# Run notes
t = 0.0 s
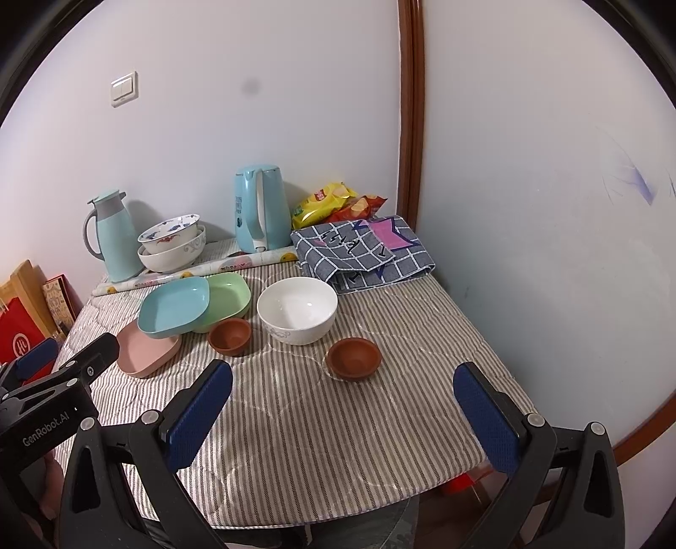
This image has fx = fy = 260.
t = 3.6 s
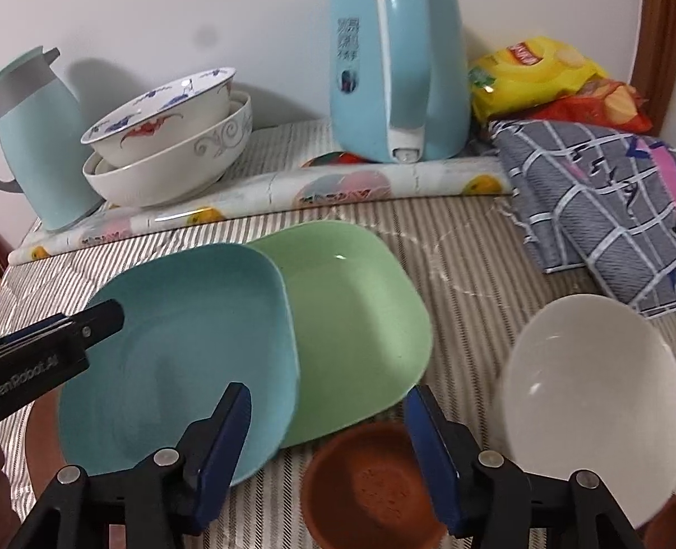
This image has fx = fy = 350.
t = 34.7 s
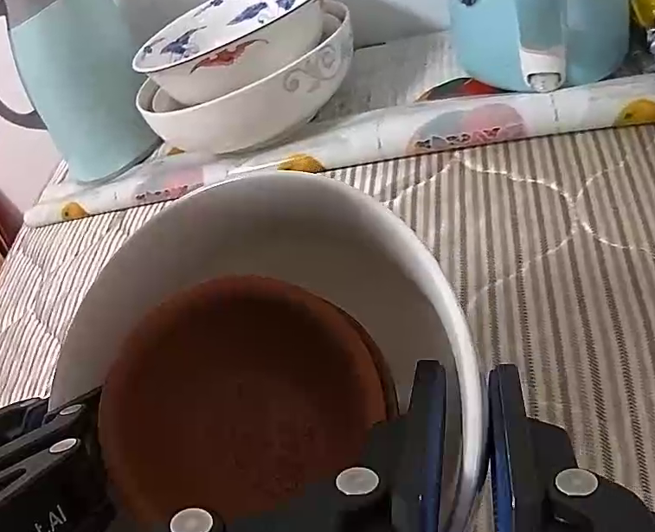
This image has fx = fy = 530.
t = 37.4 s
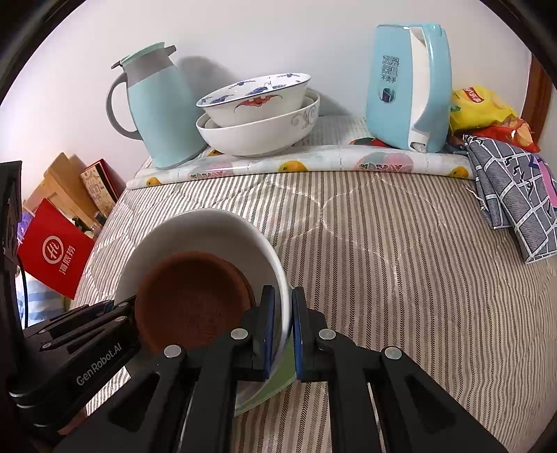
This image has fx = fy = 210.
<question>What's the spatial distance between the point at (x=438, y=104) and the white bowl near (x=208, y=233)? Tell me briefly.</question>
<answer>Approximately 0.26 m.</answer>
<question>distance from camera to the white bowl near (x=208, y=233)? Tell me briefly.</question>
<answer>The camera is 0.14 m from the white bowl near (x=208, y=233).</answer>
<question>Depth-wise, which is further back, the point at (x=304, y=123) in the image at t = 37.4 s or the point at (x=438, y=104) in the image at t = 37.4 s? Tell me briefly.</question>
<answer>The point at (x=304, y=123) in the image at t = 37.4 s is the more distant one.</answer>
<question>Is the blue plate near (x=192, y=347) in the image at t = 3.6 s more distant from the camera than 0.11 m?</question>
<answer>yep</answer>
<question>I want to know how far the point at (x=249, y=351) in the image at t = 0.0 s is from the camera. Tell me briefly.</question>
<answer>It's 0.38 m away.</answer>
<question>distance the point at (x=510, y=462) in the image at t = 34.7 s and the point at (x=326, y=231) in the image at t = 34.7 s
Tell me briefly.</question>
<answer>The distance is about 0.08 m.</answer>
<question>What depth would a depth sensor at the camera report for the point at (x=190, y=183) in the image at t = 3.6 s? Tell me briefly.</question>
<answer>It's 0.29 m away.</answer>
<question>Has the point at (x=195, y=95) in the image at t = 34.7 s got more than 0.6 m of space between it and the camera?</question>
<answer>nope</answer>
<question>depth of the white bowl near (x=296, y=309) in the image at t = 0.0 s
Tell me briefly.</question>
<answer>0.43 m or so.</answer>
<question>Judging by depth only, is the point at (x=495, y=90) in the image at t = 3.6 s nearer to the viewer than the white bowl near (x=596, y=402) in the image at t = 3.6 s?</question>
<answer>nope</answer>
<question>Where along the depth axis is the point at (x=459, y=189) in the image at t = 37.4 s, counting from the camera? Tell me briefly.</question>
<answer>The point at (x=459, y=189) in the image at t = 37.4 s sits about 0.22 m away.</answer>
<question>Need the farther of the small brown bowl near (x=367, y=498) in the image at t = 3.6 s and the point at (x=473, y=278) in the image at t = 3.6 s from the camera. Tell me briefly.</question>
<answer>I think the point at (x=473, y=278) in the image at t = 3.6 s.</answer>
